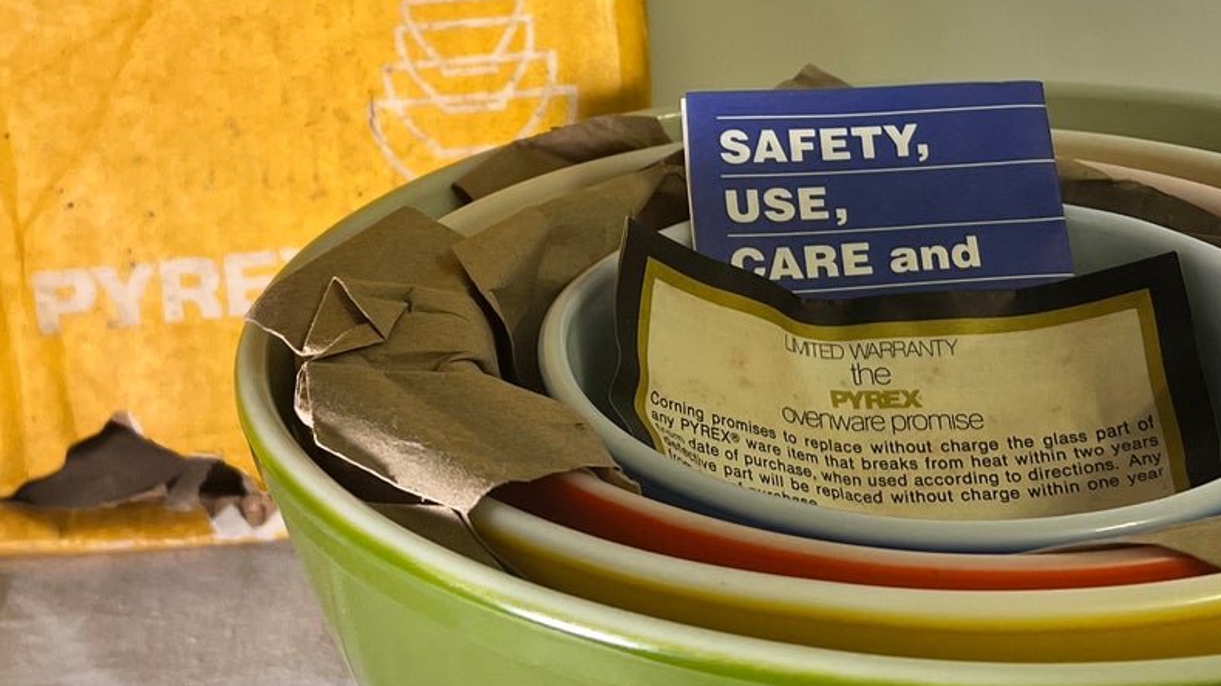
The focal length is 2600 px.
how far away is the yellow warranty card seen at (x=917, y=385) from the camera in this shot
roughly 46.0cm
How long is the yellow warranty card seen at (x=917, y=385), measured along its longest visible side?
roughly 10.4cm
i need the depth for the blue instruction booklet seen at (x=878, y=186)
roughly 47.6cm
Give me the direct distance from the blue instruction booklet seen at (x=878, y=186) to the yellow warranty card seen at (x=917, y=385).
roughly 3.9cm
